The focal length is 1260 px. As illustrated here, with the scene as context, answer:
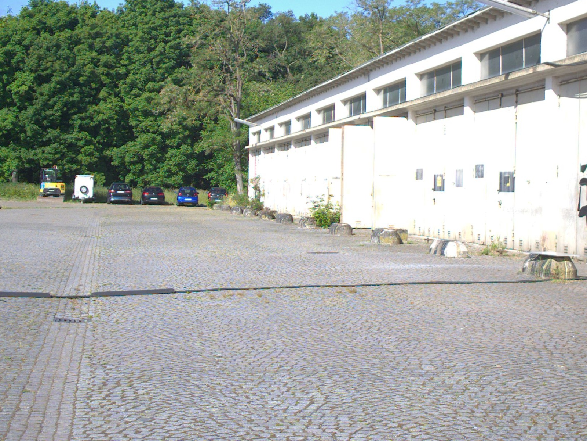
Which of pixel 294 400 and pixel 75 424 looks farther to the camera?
pixel 294 400

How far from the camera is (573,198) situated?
1017 inches

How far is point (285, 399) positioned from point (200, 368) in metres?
1.76

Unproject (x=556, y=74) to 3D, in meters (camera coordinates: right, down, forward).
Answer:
(5.50, -3.02, 26.37)

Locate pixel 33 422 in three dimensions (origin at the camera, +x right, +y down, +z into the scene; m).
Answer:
(-1.73, 1.33, 8.33)

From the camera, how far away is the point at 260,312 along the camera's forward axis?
15468 mm

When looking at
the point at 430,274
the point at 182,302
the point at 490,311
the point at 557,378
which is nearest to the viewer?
the point at 557,378

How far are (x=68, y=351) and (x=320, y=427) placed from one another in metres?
4.58

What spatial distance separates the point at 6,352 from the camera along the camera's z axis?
1169cm

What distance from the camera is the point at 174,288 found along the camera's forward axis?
19.0 m

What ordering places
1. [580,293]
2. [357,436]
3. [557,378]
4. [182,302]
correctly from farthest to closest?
[580,293], [182,302], [557,378], [357,436]

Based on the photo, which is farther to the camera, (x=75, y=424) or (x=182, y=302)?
(x=182, y=302)

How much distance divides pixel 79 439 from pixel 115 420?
22.9 inches

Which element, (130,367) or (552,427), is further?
(130,367)

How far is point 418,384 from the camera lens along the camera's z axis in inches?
387

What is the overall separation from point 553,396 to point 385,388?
129cm

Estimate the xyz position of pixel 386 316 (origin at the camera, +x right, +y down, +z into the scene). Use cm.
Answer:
(109, 113, 1483)

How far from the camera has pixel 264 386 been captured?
9.93 meters

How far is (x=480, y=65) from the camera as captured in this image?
3190 cm

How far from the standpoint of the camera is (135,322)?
1475cm

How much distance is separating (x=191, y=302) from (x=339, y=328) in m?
3.70

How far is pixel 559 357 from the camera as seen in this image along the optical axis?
1131cm

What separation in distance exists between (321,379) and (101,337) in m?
3.74
